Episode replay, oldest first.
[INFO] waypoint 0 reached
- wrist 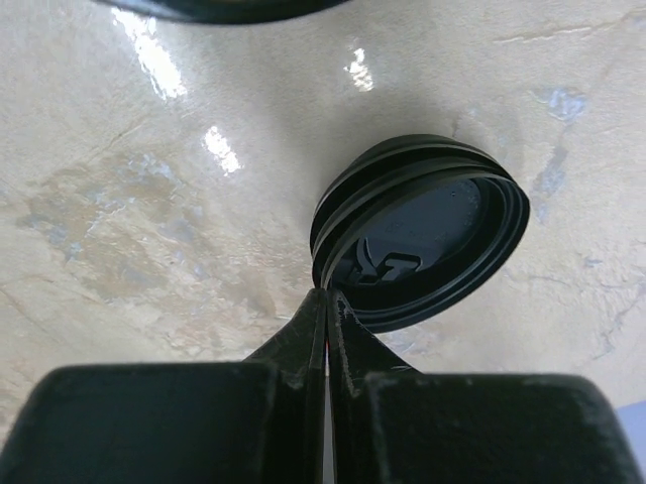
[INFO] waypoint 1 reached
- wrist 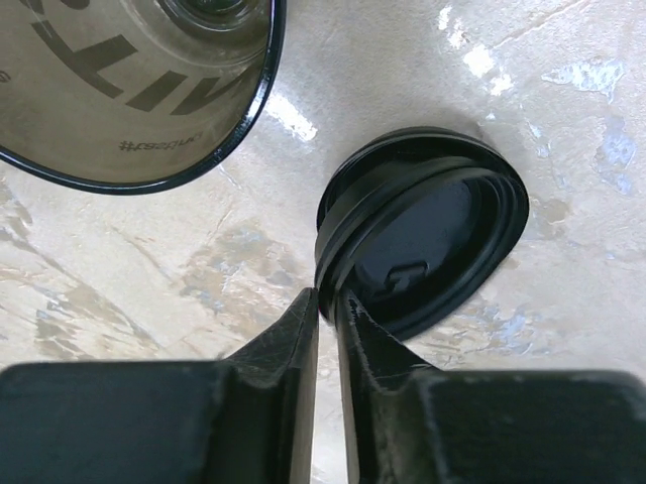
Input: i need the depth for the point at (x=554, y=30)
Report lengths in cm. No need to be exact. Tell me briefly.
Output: I'd estimate 15cm.
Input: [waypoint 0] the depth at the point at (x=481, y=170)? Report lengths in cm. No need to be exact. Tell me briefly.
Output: I'd estimate 15cm.
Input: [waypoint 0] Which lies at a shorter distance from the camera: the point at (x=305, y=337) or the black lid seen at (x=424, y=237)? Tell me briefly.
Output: The point at (x=305, y=337) sits closer.
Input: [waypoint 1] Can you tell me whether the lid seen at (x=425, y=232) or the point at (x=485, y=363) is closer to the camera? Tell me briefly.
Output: That would be the lid seen at (x=425, y=232).
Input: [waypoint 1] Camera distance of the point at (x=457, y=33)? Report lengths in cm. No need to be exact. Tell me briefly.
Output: The camera is 15cm from the point at (x=457, y=33).
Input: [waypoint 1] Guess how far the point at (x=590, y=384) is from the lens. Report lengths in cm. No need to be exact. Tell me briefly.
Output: It's about 3cm away.
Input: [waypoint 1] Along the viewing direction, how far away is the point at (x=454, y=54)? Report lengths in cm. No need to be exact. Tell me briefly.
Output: I'd estimate 15cm.
